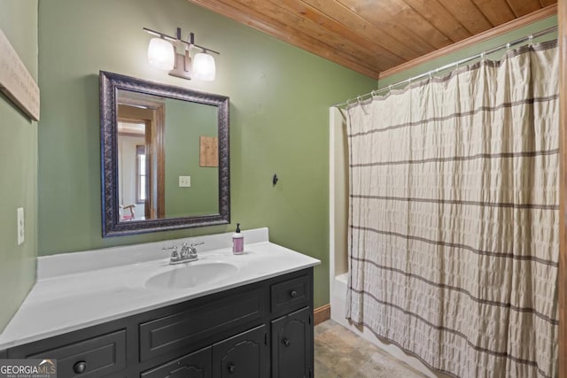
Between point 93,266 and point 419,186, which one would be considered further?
point 419,186

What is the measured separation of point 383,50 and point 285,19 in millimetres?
946

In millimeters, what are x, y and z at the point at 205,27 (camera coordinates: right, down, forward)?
(-500, -1046, 1627)

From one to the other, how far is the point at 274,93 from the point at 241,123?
0.40 m

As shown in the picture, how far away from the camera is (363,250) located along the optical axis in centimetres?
208

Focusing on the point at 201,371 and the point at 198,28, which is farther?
the point at 198,28

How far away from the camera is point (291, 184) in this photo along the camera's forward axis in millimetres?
2066

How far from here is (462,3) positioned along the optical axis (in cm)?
162

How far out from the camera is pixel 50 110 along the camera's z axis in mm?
1194

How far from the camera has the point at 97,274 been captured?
1.22 meters

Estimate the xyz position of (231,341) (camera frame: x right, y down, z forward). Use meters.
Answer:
(-0.24, 0.69, 1.14)

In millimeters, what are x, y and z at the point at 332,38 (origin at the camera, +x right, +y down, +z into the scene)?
(399, -1221, 2045)

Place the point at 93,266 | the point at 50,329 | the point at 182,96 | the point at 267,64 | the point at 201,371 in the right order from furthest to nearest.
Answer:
the point at 267,64 > the point at 182,96 > the point at 93,266 > the point at 201,371 > the point at 50,329

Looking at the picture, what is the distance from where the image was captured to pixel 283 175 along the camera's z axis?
2.01 m

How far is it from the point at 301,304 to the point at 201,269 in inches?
23.2

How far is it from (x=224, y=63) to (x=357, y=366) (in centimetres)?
230

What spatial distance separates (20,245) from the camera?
3.08 feet

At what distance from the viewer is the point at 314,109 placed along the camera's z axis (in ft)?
7.23

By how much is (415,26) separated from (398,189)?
122 centimetres

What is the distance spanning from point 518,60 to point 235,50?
1627 mm

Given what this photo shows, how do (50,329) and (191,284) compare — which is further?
(191,284)

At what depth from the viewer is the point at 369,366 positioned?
5.82 feet

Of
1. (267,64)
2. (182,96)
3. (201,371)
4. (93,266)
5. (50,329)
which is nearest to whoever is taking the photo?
(50,329)
